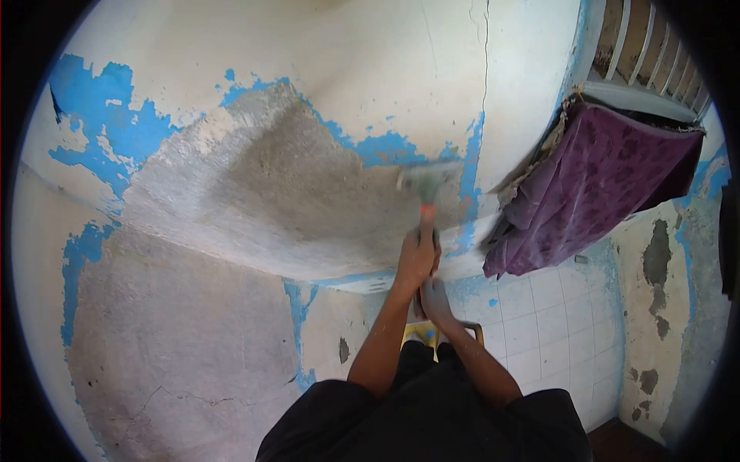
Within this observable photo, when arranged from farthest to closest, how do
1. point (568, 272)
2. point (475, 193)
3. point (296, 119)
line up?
point (568, 272), point (475, 193), point (296, 119)

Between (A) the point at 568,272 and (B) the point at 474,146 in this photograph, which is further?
(A) the point at 568,272

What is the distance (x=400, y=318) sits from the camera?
388 millimetres

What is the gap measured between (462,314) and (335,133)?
1.792 meters

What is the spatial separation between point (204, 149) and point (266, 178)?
0.115m

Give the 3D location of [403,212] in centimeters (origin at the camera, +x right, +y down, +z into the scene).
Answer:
(6.1, -6.1, 52.5)

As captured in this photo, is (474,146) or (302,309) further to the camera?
(302,309)

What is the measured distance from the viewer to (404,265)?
1.262 ft

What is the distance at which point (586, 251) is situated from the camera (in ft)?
4.977

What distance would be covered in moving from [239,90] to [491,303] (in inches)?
76.89

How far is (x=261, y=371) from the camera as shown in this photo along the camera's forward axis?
2.277ft

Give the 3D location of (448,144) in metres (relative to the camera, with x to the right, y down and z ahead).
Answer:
(0.104, -0.136, 0.307)

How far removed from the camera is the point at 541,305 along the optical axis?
154.3cm

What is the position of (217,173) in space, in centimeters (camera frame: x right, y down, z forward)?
(-23.9, -10.1, 29.1)

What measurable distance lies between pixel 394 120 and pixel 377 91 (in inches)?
1.90

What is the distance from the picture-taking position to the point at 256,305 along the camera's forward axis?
2.577 feet

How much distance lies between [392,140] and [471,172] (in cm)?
16.9

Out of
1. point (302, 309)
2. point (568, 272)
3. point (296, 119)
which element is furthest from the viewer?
point (568, 272)

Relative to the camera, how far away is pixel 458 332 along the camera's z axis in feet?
1.329

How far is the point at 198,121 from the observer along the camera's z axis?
7.56 inches

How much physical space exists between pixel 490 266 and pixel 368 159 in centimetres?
64.6

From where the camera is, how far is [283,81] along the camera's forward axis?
0.598 feet
